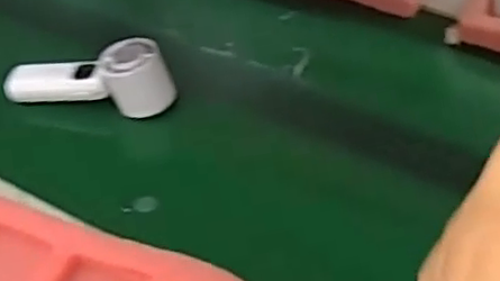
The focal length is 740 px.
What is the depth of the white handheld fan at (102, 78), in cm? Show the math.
Endpoints: (6, 98), (164, 59)
Physical span ≈ 15.4 cm
Span in the image = √((164 - 6)² + (98 - 59)²) = 163 px
Distance from the camera = focal length × physical span / span in the image = 740 × 15.4 / 163 = 69.9 cm
